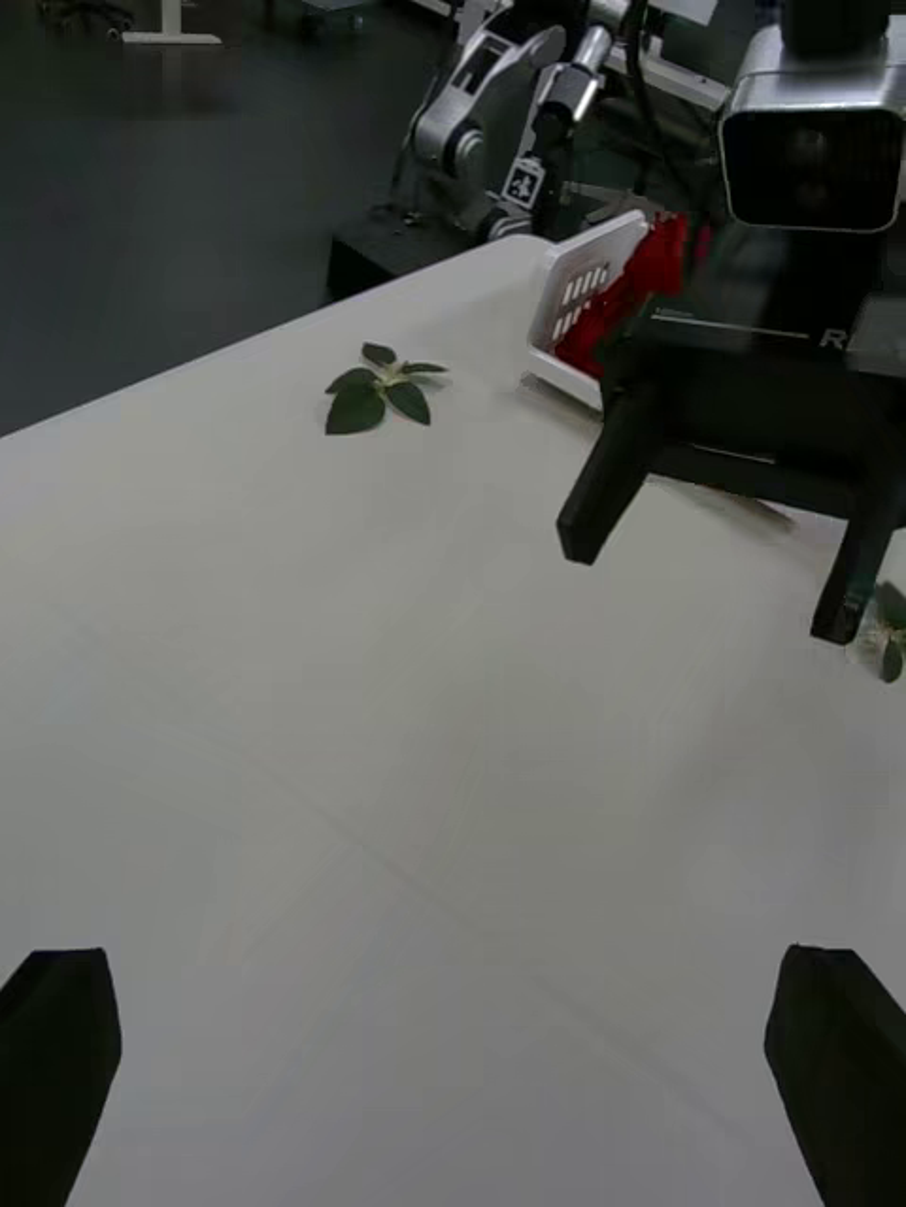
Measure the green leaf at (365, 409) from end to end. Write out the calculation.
True size ≈ 4.8 cm
Opposite edges: (331, 409), (384, 409)
Size in pixels = 384 - 331 = 53 px
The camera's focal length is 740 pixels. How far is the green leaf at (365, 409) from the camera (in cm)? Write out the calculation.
Depth = focal length * true size / size in pixels = 740 * 4.8 / 53 = 67.0 cm
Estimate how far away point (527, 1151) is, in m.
0.313
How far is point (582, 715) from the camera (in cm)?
48.2
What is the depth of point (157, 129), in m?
2.944
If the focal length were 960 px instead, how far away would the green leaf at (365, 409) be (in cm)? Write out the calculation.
Depth = focal length * true size / size in pixels = 960 * 4.8 / 53 = 86.9 cm
